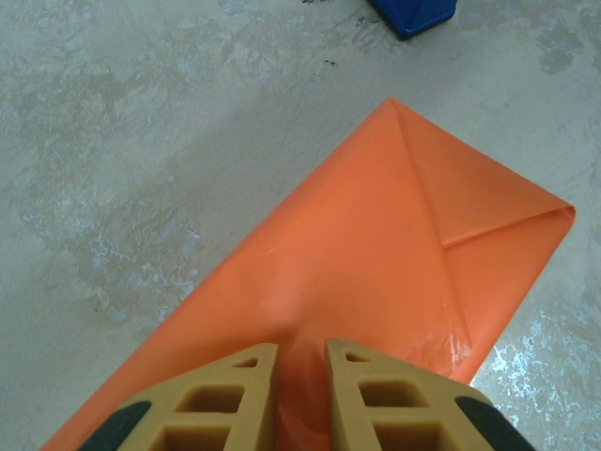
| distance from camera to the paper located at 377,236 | 4 inches. |
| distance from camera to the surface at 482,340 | 4 inches. |
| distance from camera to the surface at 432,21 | 12 inches. |
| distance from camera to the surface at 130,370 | 4 inches. |
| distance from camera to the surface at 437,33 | 13 inches. |
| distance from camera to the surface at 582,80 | 13 inches. |
